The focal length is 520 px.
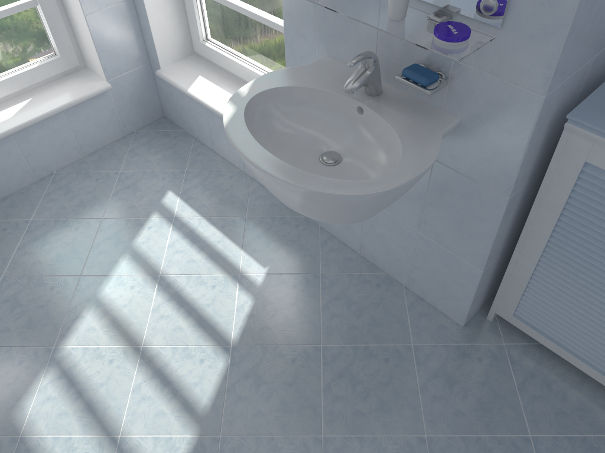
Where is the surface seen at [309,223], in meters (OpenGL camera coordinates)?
(0.03, 0.01, -2.35)

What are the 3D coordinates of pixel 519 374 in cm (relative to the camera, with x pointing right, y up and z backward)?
(75, -52, -183)

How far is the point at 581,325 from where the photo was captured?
5.47 ft

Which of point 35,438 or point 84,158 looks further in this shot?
point 84,158

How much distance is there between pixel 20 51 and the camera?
7.99 feet

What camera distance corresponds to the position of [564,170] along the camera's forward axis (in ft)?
4.62

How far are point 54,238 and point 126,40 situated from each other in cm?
102

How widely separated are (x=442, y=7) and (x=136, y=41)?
70.4 inches

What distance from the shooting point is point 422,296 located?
2.05m

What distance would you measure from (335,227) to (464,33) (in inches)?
46.2

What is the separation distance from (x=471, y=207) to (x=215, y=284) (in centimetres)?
106

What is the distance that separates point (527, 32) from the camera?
1.18 m

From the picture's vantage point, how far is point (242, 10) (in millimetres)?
2248

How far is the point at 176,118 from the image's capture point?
9.34 feet

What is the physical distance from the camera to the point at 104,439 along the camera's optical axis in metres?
1.72

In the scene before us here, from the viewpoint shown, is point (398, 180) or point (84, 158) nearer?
point (398, 180)

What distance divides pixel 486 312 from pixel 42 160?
216 centimetres

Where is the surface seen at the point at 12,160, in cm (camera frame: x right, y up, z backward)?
(-136, 31, -247)

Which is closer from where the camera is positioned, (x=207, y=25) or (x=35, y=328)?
(x=35, y=328)

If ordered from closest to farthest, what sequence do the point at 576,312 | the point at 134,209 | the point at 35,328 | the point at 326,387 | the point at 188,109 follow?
the point at 576,312, the point at 326,387, the point at 35,328, the point at 134,209, the point at 188,109

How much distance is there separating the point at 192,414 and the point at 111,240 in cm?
92

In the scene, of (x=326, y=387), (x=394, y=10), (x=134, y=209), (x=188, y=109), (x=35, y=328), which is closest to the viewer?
(x=394, y=10)

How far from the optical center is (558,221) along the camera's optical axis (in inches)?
59.7
